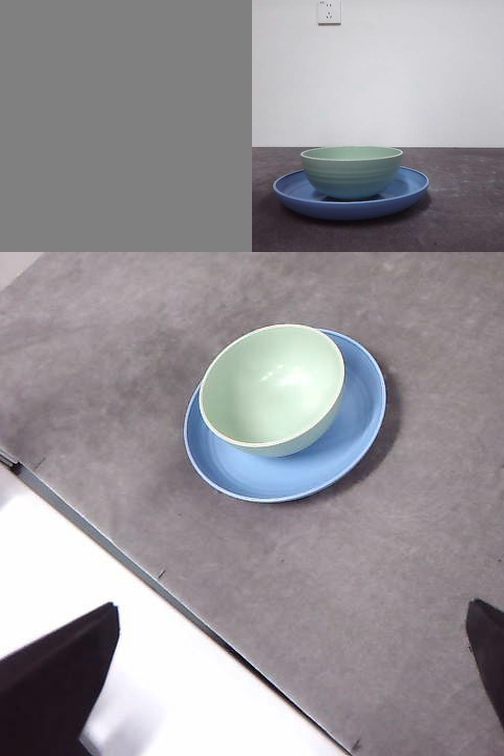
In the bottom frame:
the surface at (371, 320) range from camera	49.3 centimetres
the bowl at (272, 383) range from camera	47.5 centimetres
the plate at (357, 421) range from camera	43.7 centimetres
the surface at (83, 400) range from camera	57.4 centimetres
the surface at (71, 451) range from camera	54.4 centimetres
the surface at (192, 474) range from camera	48.0 centimetres
